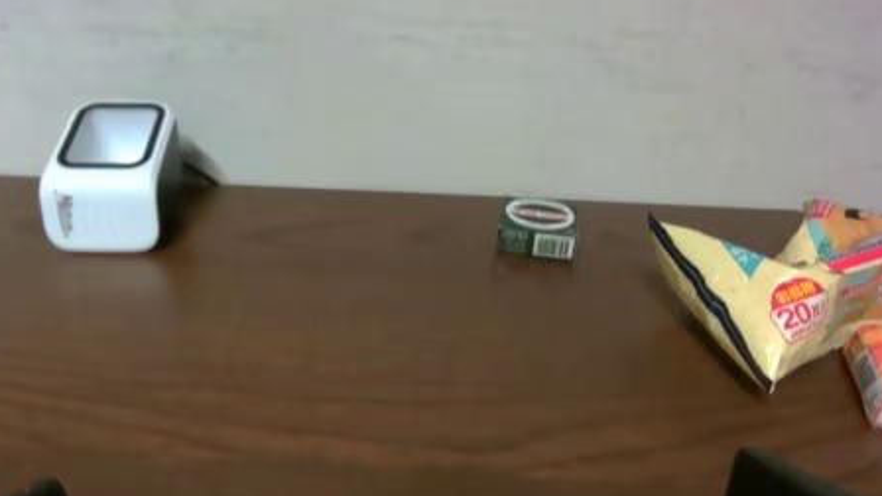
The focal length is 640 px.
Q1. open gripper how much for the dark green Zam-Buk box? Report lengths in cm. Reply in plain English.
A1. Roughly 6.0 cm.

Q2. What's the actual width across the round label near (802, 300)? Report lengths in cm. Reply in plain English.
A2. Just about 3.5 cm.

Q3. What depth does the camera see the dark green Zam-Buk box at? Report lengths in cm. Reply in plain English.
A3. 50.6 cm or so.

Q4. distance camera the round label near (802, 300)
Report lengths in cm. Reply in plain English.
A4. Approximately 36.1 cm.

Q5. In three-dimensional space, how far apart are the round label near (802, 300) and the dark green Zam-Buk box near (538, 233)? Report lengths in cm. Reply in plain English.
A5. Roughly 19.2 cm.

